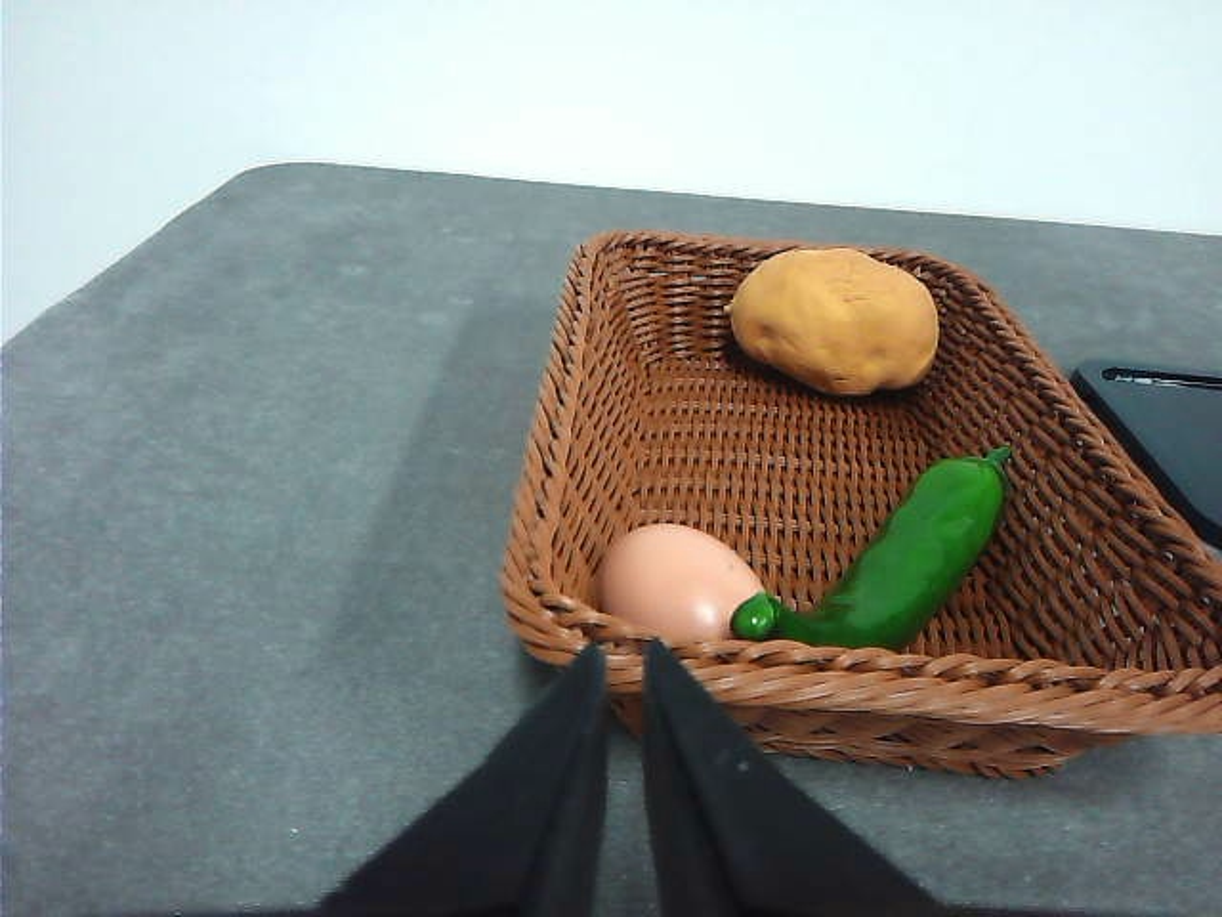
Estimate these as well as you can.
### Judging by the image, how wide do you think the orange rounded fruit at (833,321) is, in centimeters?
About 6.4 cm.

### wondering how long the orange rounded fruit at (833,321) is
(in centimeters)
About 9.3 cm.

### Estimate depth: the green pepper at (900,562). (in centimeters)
About 27.3 cm.

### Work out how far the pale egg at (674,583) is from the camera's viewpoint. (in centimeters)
About 24.4 cm.

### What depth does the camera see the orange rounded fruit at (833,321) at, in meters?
About 0.375 m.

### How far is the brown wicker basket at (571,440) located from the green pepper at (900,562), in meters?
About 0.111 m.

